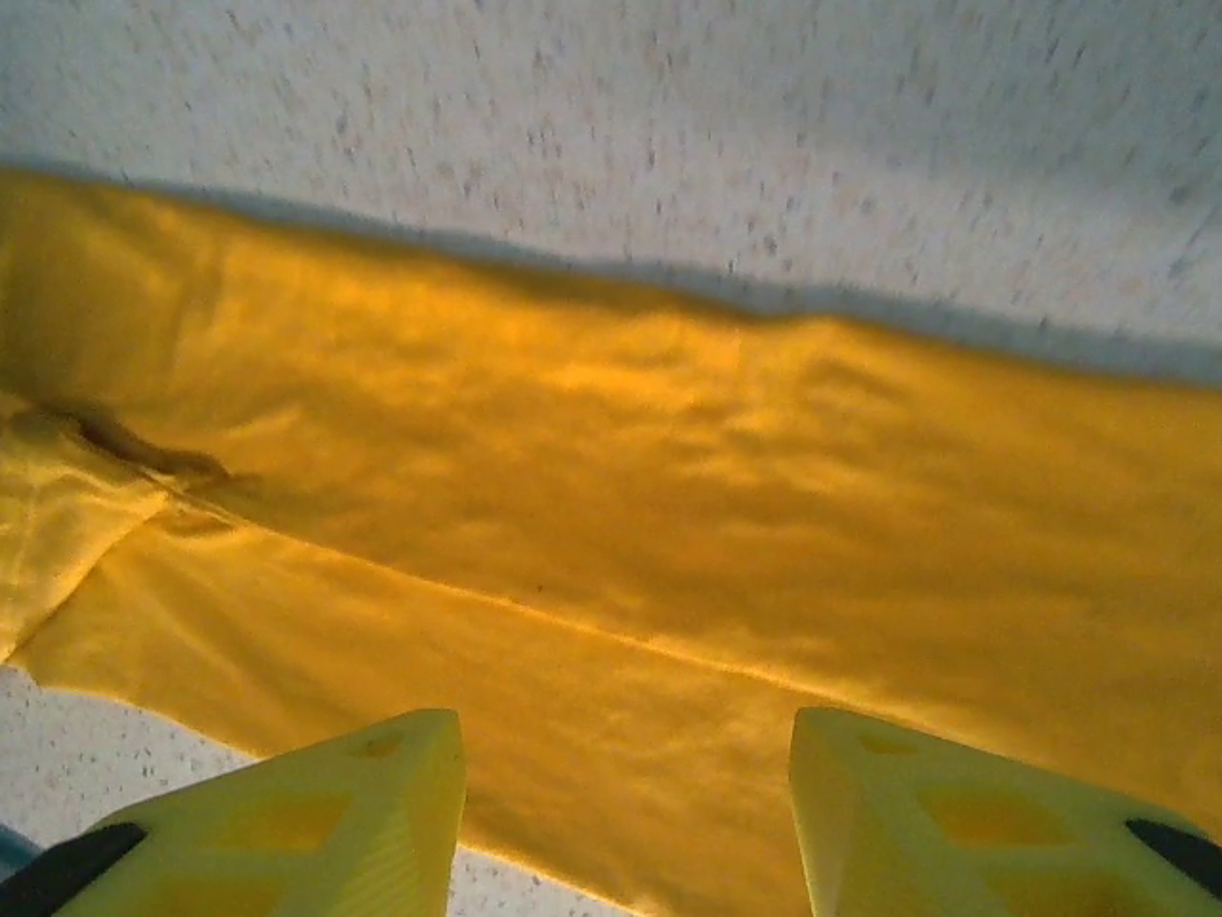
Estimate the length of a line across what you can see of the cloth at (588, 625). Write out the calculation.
Real size ≈ 20.2 cm
Endpoints: (544, 871), (649, 290)
Size in pixels = √((649 − 544)² + (871 − 290)²) = 590 px
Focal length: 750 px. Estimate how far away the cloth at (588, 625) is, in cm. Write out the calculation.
Distance from the camera = focal length × real size / size in pixels = 750 × 20.2 / 590 = 25.7 cm
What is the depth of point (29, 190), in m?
0.297
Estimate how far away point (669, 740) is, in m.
0.243
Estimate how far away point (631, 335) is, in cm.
22.6
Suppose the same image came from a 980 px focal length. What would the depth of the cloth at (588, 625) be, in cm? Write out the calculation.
Distance from the camera = focal length × real size / size in pixels = 980 × 20.2 / 590 = 33.6 cm
